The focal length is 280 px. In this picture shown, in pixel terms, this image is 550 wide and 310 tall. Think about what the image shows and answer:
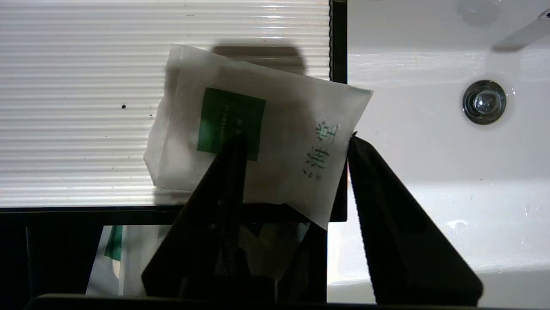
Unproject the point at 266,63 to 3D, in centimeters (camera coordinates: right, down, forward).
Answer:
(-0.4, -4.9, 14.5)

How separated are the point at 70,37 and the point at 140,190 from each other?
86 mm

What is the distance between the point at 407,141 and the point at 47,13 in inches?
14.21

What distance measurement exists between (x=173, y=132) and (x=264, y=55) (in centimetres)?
6.1

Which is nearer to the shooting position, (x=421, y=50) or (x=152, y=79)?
(x=152, y=79)

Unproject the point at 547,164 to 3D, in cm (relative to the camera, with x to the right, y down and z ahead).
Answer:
(35.7, 0.8, 36.0)

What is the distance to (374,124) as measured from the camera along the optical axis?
1.147ft

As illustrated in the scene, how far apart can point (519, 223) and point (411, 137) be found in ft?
0.59

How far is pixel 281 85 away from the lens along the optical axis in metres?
0.13

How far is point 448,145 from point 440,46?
124 mm

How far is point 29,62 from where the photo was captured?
142 millimetres

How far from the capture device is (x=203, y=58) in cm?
12.9

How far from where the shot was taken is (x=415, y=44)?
332mm

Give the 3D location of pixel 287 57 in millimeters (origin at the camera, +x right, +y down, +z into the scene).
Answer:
(7, -52, 145)

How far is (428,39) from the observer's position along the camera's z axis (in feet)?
1.08

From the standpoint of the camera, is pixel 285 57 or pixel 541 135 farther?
pixel 541 135

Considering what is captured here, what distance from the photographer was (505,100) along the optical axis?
1.176 feet

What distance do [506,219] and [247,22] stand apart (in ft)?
1.34

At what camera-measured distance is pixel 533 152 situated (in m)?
0.36

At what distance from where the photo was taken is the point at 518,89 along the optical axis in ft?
1.17

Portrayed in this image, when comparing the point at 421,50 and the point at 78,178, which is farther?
the point at 421,50
